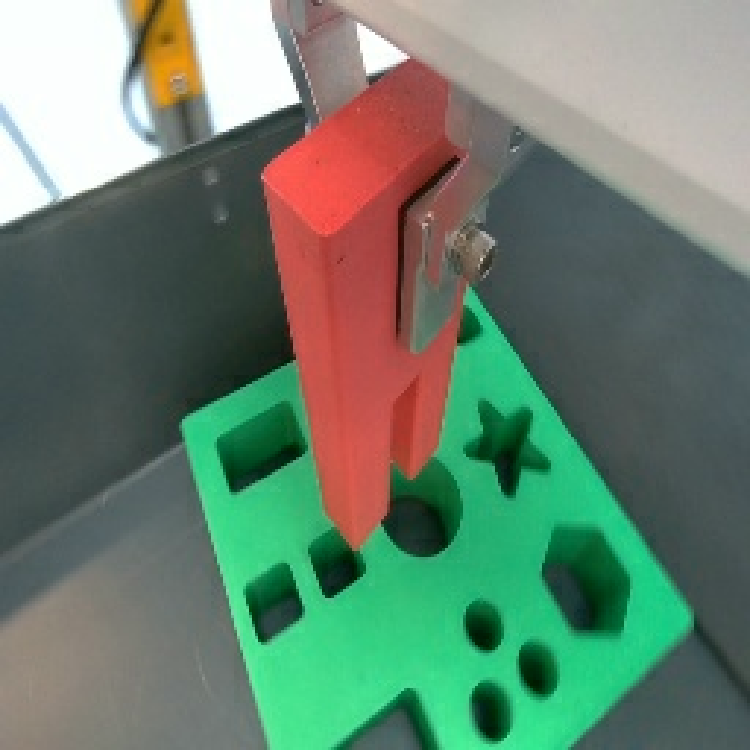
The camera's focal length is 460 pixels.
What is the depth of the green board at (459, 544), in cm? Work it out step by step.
Physical span ≈ 23.3 cm
Opposite edges: (236, 626), (607, 490)
Apparent span = √((607 - 236)² + (626 - 490)²) = 395 px
Distance from the camera = focal length × physical span / apparent span = 460 × 23.3 / 395 = 27.1 cm
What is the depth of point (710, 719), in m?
0.280
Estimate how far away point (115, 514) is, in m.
0.321
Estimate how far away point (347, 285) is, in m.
0.121
